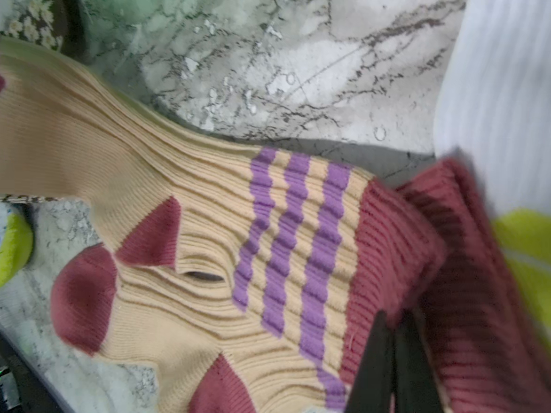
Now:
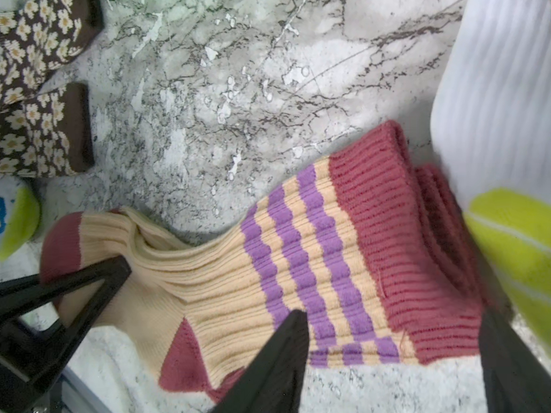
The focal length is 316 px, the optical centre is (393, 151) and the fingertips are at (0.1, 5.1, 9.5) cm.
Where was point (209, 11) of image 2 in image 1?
[188, 18]
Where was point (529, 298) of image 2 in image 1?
out of view
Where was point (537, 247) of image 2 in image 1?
out of view
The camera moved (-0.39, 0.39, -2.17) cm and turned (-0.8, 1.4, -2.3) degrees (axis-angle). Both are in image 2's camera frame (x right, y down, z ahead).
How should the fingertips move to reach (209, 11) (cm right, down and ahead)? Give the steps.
Match in image 1: (188, 18)
Lens distortion: small
With the camera's turn undone = (188, 18) rotated by (0.8, -1.4, 2.3) degrees = (181, 2)
Disparity in x = 181 - 209 = -28 px
Pixels from centre = 181 - 393 = -212 px
Depth = (focal length * move right - pixels from centre * move ahead) / disparity = (316 * (-0.39) - (-212) * (-2.17)) / (-28) = (-123.24 - 460.04) / (-28) = -583.28 / (-28) = 20.8 cm
Right of the camera: about -12.1 cm
Down from the camera: about -8.6 cm
From the fingertips = (right, down, depth) - fingertips = (-12.1, -8.6, 20.8) - (0.1, 5.1, 9.5) = (-12.2, -13.7, 11.3) cm
Between the fingers? no
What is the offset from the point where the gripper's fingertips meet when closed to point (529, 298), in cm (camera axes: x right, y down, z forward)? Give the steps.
Match in image 1: out of view, so can't triangulate
Depth: about 10.9 cm
Right of the camera: about 4.7 cm
Down from the camera: about 4.7 cm
From the fingertips = (right, down, depth) - fingertips = (4.7, 4.7, 10.9) - (0.1, 5.1, 9.5) = (4.6, -0.4, 1.4) cm
Between the fingers? maybe
